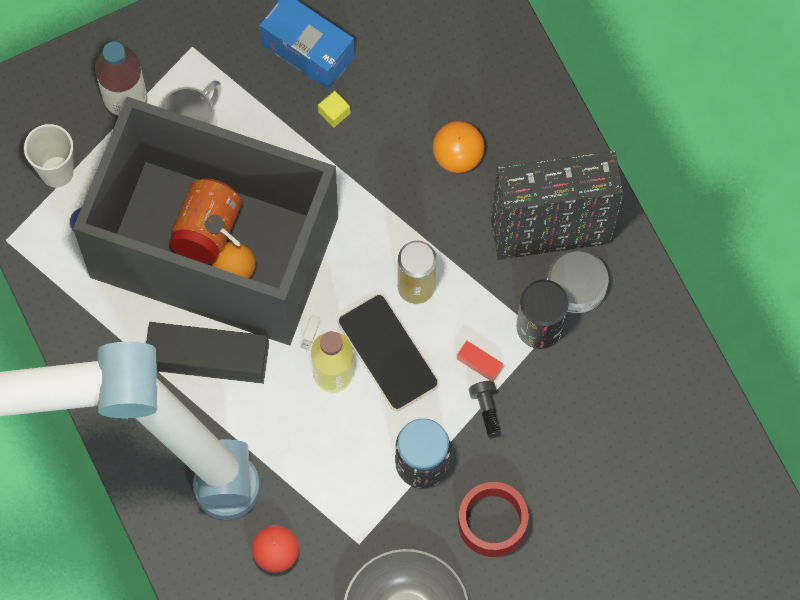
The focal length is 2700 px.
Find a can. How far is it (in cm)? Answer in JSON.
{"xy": [416, 272], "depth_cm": 366.7}
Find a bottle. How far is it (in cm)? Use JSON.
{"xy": [119, 77], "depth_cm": 373.8}
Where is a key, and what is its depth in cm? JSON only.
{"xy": [218, 227], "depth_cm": 370.0}
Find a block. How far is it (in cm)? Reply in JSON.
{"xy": [334, 109], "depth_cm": 384.4}
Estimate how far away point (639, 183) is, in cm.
476.1
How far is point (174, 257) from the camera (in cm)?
358.1
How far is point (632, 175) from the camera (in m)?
4.77
